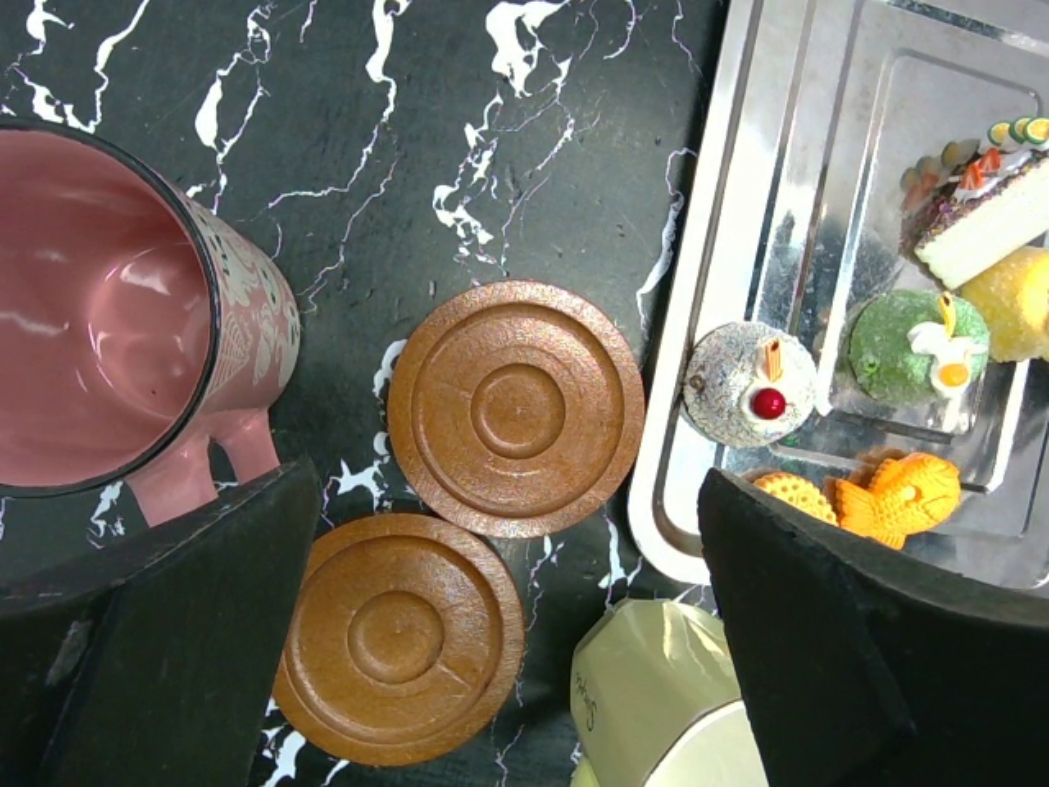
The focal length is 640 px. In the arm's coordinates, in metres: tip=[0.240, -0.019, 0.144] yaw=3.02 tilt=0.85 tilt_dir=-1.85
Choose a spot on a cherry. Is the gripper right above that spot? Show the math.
Cherry: pixel (771, 402)
Going straight down, the gripper lands at: (460, 432)
Gap right in the picture ≈ 0.121 m
Gap up in the picture ≈ 0.014 m
Picture right, in the arm's axes = (cos(yaw), sin(yaw)) = (cos(3.02), sin(3.02)) = (-0.993, 0.121)
Picture up, in the arm's axes = (-sin(yaw), cos(yaw)) = (-0.121, -0.993)
Move = gap right × picture right + gap up × picture up = 0.121 × (-0.993, 0.121) + 0.014 × (-0.121, -0.993) = (-0.122, 0.001) m
New position = tip + move = (0.240, -0.019) + (-0.122, 0.001) = (0.118, -0.018) m
Length of the move = √((-0.122)² + 0.001²) = 0.122 m
Lined up (within 0.02 m)? 0.122 ≥ 0.02, so no
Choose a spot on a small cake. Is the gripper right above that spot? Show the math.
Small cake: pixel (751, 373)
Going straight down, the gripper lands at: (460, 432)
Gap right in the picture ≈ 0.117 m
Gap up in the picture ≈ 0.025 m
Picture right, in the arm's axes = (cos(yaw), sin(yaw)) = (cos(3.02), sin(3.02)) = (-0.993, 0.121)
Picture up, in the arm's axes = (-sin(yaw), cos(yaw)) = (-0.121, -0.993)
Move = gap right × picture right + gap up × picture up = 0.117 × (-0.993, 0.121) + 0.025 × (-0.121, -0.993) = (-0.119, -0.011) m
New position = tip + move = (0.240, -0.019) + (-0.119, -0.011) = (0.121, -0.030) m
Length of the move = √((-0.119)² + (-0.011)²) = 0.120 m
Lined up (within 0.02 m)? 0.120 ≥ 0.02, so no
